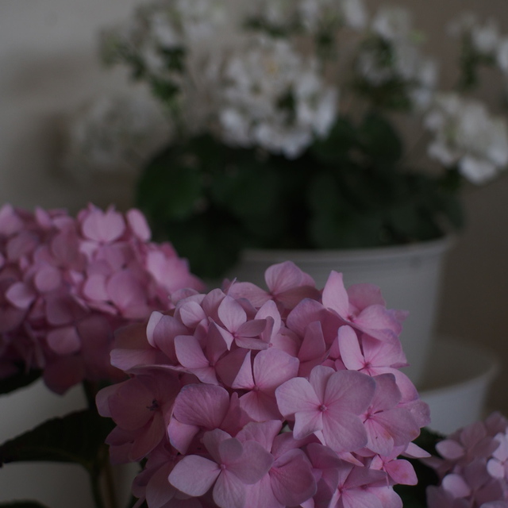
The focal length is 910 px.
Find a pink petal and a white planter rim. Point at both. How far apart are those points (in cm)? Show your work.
Pink petal: at (202, 405), depth ≈ 34.0 cm
White planter rim: at (352, 252), depth ≈ 59.2 cm
Gap in the image plane ≈ 10.1 cm
Depth gap = 59.2 - 34.0 = 25.2 cm
Total distance = sqrt(gap in the image plane^2 + depth gap^2) = sqrt(10.1^2 + 25.2^2) = 27.1 cm
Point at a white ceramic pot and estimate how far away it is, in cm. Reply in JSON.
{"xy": [382, 271], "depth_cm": 60.7}
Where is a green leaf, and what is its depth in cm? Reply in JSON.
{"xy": [170, 186], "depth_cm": 62.9}
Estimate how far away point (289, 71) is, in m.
0.626
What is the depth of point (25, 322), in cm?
41.1
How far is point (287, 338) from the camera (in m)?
0.354
